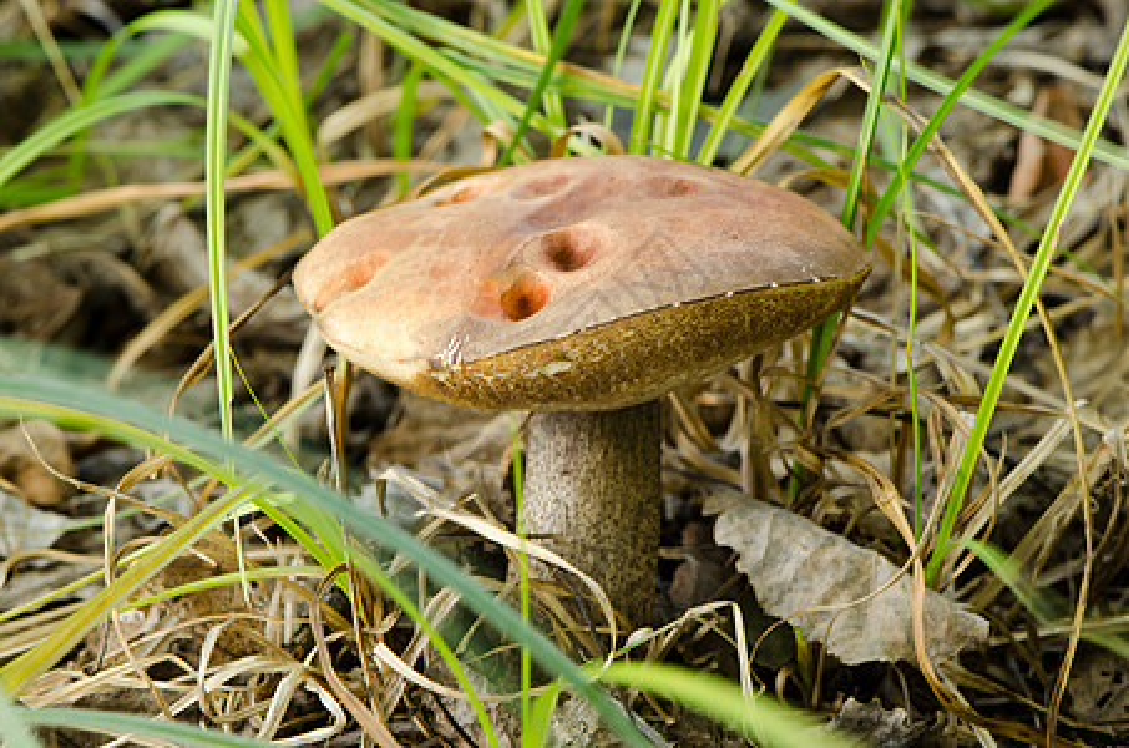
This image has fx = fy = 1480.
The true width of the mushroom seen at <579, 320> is 3.4 inches.
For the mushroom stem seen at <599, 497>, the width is 1.0 inches.
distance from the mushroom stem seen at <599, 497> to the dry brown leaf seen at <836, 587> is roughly 1.8 inches
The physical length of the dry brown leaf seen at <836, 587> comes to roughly 2.1 inches.
